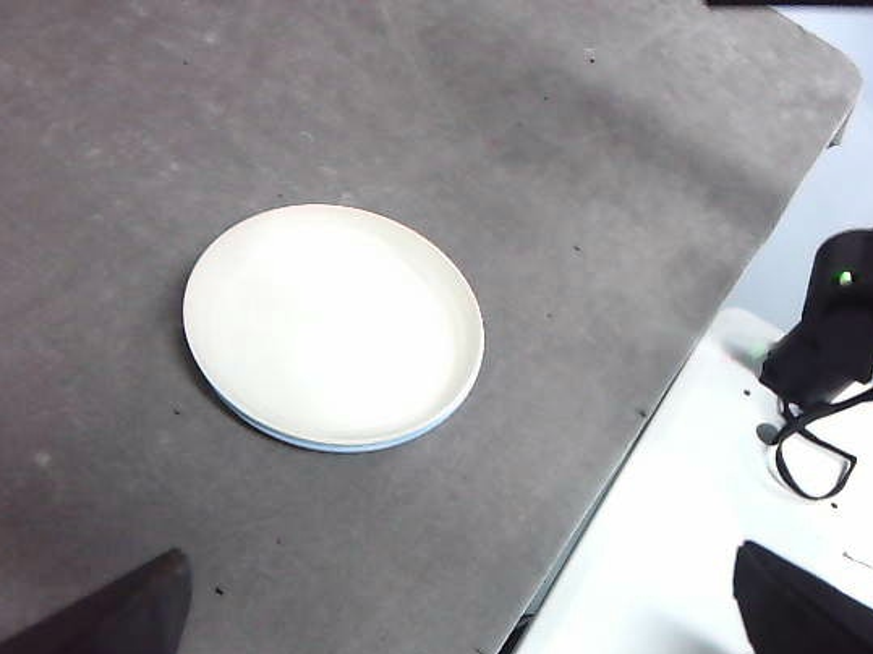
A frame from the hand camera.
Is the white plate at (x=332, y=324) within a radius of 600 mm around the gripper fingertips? Yep
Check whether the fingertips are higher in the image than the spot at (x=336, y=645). Yep
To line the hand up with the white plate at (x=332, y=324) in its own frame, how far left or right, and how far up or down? Left 97 mm; down 70 mm
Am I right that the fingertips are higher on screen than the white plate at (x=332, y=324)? Nope
